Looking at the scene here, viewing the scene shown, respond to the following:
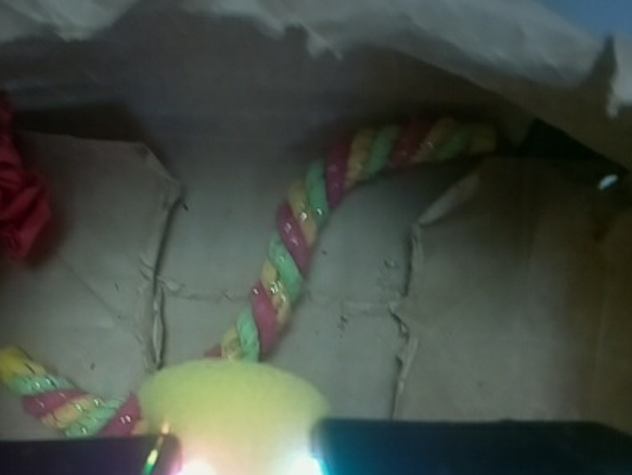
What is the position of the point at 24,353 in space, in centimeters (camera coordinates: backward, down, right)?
(-20.3, 4.8, -12.1)

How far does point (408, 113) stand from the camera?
0.25m

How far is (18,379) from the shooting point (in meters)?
0.20

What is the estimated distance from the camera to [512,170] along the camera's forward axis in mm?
268

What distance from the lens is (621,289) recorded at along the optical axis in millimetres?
236

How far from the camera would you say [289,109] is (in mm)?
236

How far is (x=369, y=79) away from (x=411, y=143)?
36mm

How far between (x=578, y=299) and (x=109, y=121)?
23.0cm

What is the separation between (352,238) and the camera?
256 millimetres

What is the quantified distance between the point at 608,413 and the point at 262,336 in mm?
153

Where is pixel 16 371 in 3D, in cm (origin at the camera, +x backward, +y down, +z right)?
(-19.6, 5.4, -12.1)

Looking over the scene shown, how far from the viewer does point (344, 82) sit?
8.84 inches

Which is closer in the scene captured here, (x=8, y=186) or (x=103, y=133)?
(x=8, y=186)

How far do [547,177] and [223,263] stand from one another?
16.0 cm

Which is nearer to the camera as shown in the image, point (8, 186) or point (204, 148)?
point (8, 186)

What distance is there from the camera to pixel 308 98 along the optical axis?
23.1 centimetres

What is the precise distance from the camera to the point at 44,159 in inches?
7.98

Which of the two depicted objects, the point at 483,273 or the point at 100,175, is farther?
the point at 483,273

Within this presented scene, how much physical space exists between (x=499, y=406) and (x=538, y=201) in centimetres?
10.0

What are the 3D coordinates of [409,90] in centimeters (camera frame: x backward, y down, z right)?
(-23.1, -6.1, 3.9)

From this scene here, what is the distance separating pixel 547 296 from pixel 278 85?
0.17m
